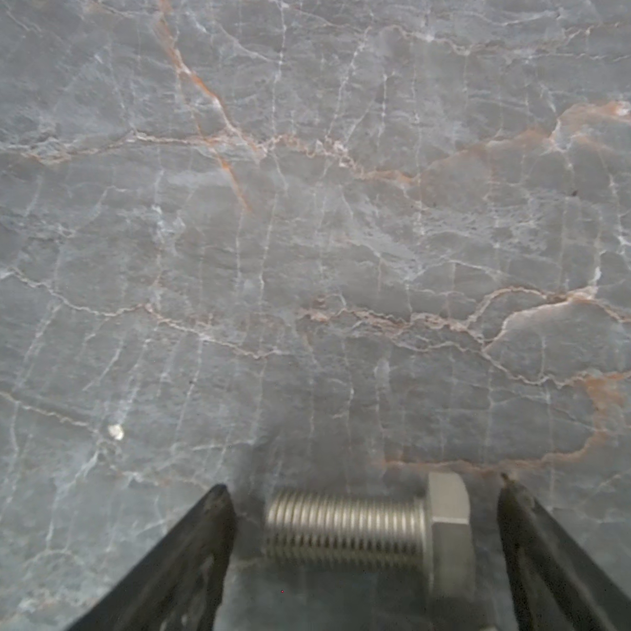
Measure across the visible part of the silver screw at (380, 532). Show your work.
Actual span ≈ 5.0 cm
Edge pixels: (266, 529), (470, 536)
Apparent span = √((470 - 266)² + (536 - 529)²) = 204 px
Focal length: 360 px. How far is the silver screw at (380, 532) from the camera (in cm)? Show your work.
Distance from the camera = focal length · actual span / apparent span = 360 · 5.0 / 204 = 8.8 cm
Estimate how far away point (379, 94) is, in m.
0.127
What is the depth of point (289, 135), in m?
0.123
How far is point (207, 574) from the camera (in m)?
0.083
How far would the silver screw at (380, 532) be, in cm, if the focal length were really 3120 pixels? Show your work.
Distance from the camera = focal length · actual span / apparent span = 3120 · 5.0 / 204 = 76.5 cm
